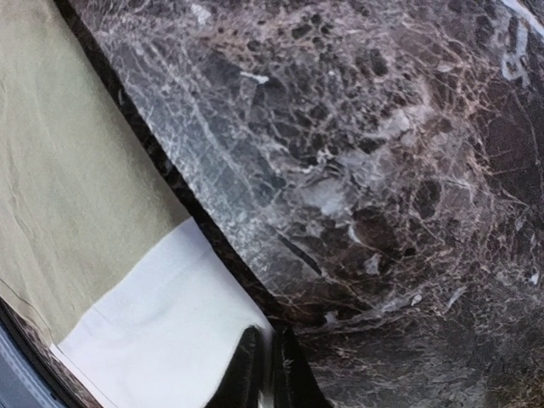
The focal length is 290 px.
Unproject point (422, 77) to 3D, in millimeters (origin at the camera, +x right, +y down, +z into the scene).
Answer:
(42, -34, 65)

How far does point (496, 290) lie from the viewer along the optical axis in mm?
70

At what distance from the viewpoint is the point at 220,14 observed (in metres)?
0.07

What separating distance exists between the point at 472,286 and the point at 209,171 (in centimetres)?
9.0

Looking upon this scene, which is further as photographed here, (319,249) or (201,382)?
(201,382)

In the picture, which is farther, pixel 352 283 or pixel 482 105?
pixel 352 283

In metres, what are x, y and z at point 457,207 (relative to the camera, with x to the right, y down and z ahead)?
(0.054, 0.001, 0.069)

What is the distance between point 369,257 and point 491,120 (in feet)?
0.18

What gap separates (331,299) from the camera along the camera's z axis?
86 millimetres

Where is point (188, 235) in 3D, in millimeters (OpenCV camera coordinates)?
(-24, 10, 88)

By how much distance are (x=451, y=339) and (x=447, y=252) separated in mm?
34

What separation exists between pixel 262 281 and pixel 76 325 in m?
0.11

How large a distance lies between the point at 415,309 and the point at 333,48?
0.08 m

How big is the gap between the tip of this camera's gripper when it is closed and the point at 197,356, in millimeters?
28

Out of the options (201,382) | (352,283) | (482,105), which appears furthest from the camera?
(201,382)

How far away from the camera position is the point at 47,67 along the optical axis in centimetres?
8.7

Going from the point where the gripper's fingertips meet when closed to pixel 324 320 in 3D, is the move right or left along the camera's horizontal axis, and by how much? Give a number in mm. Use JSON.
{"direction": "right", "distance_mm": 19}

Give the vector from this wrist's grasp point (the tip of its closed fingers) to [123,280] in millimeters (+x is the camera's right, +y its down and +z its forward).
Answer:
(-54, -23, 5)

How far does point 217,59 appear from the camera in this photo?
0.256 ft

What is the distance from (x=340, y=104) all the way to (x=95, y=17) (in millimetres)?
100

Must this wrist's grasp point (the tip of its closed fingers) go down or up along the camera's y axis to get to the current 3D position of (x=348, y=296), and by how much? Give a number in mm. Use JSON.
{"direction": "up", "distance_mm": 24}

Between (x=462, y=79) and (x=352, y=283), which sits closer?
(x=462, y=79)

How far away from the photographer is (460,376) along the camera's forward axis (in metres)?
0.08

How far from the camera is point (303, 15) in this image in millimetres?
69

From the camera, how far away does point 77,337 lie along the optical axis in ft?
0.40

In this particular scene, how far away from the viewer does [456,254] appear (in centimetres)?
7.2

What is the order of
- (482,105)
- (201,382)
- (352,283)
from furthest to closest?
(201,382) > (352,283) > (482,105)
